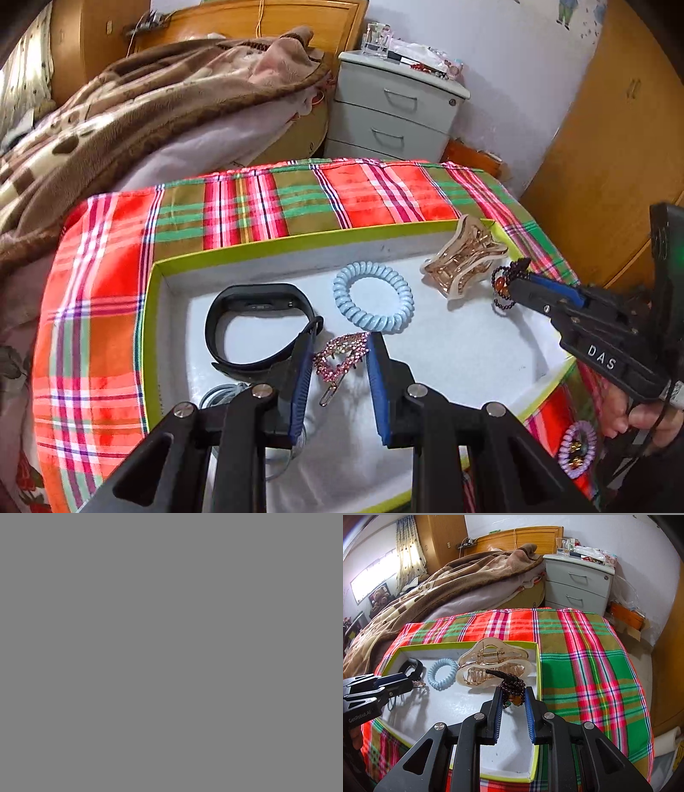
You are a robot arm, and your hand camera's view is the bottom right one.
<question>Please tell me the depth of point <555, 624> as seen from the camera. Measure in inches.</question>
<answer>8.9 in</answer>
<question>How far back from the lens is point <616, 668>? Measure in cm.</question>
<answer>14.9 cm</answer>
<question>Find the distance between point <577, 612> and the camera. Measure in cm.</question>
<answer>24.7 cm</answer>
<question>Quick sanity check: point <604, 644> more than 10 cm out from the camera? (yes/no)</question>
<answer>Yes</answer>
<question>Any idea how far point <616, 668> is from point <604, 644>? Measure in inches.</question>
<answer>2.0 in</answer>
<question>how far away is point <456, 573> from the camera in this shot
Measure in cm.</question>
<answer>75.3 cm</answer>
